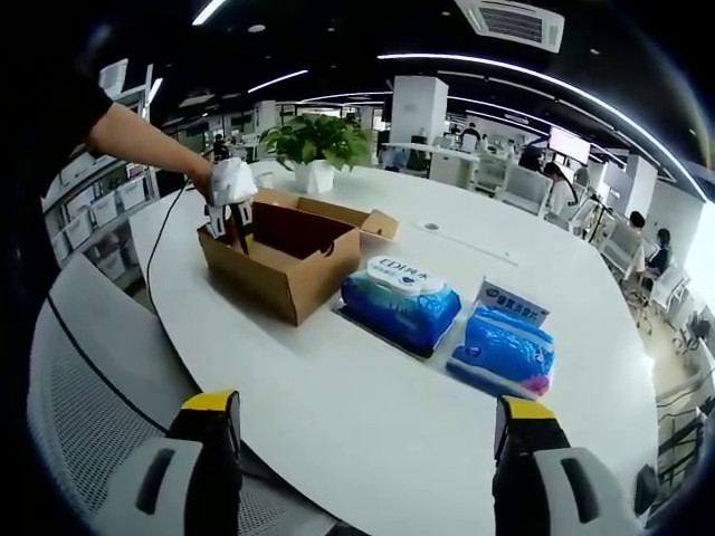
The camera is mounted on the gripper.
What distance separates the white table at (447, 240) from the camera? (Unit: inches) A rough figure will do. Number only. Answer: 21
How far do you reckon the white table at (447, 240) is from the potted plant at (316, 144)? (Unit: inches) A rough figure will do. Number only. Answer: 20
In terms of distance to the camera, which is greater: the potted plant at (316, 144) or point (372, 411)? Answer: potted plant at (316, 144)
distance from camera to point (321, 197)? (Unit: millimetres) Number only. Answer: 755
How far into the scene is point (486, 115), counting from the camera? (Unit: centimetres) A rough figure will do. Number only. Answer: 447
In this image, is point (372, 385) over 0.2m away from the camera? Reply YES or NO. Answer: YES.
